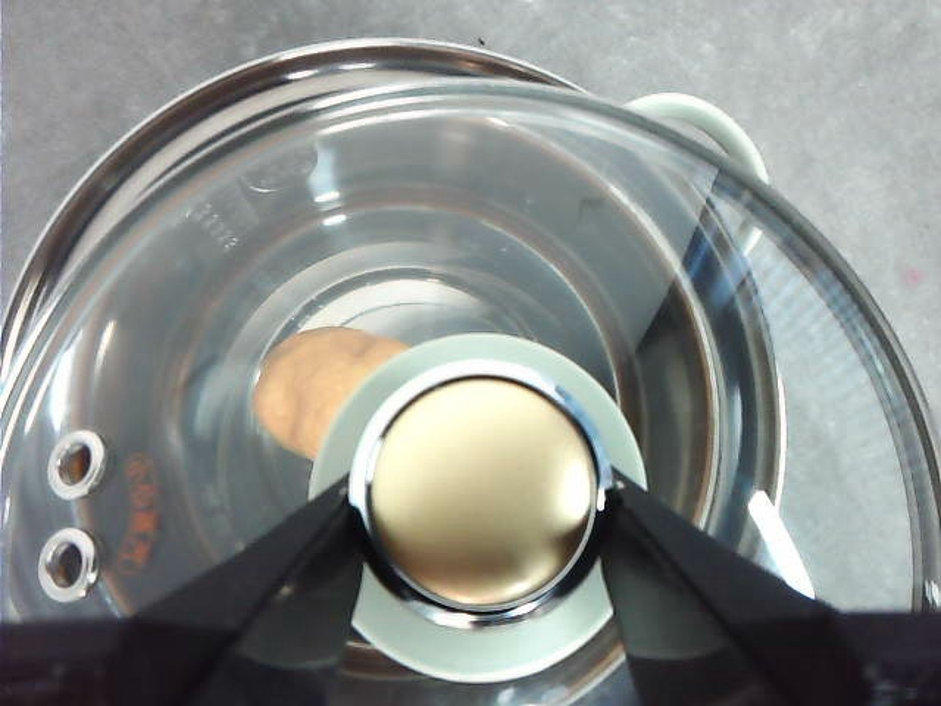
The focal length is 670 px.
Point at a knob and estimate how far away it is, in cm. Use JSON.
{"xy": [484, 508], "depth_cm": 10.9}
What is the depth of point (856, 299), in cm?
17.9
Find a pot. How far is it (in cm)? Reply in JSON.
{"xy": [178, 163], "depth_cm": 20.2}
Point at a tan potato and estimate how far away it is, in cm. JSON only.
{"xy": [312, 386], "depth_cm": 20.9}
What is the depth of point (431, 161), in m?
0.216
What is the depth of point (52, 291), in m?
0.194
